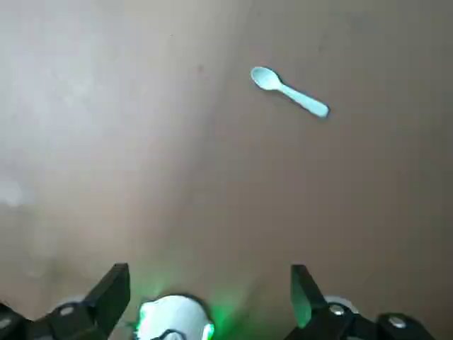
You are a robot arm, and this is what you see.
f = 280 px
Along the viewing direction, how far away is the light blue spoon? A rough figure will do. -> The depth is 0.50 m.
